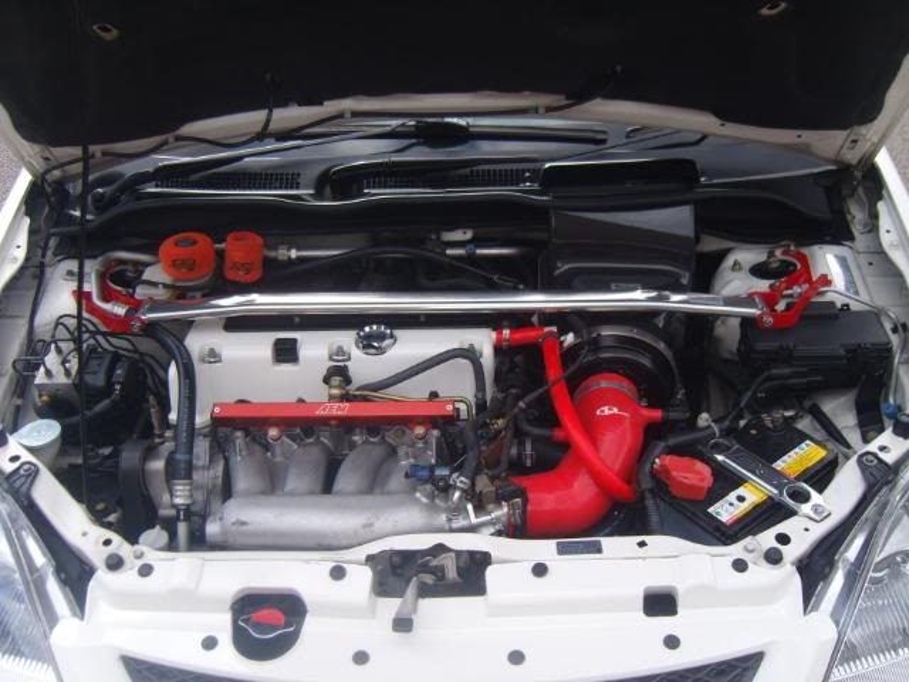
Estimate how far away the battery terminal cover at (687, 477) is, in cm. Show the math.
Opposite edges: (653, 473), (712, 473)
Actual size ~ 8.0 cm
Size in the image = 712 - 653 = 59 px
Focal length ~ 920 px
Depth = focal length * actual size / size in the image = 920 * 8.0 / 59 = 124.7 cm
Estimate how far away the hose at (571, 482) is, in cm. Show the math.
Opposite edges: (635, 386), (528, 536)
Actual size ~ 26.6 cm
Size in the image = sqrt((635 - 528)**2 + (536 - 386)**2) = 184 px
Depth = focal length * actual size / size in the image = 920 * 26.6 / 184 = 133.0 cm
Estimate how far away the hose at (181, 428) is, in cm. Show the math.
Opposite edges: (153, 323), (188, 548)
Actual size ~ 33.3 cm
Size in the image = sqrt((188 - 153)**2 + (548 - 323)**2) = 228 px
Depth = focal length * actual size / size in the image = 920 * 33.3 / 228 = 134.4 cm
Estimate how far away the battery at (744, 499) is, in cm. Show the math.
Opposite edges: (647, 523), (836, 455)
Actual size ~ 29.0 cm
Size in the image = sqrt((836 - 647)**2 + (523 - 455)**2) = 201 px
Depth = focal length * actual size / size in the image = 920 * 29.0 / 201 = 132.7 cm
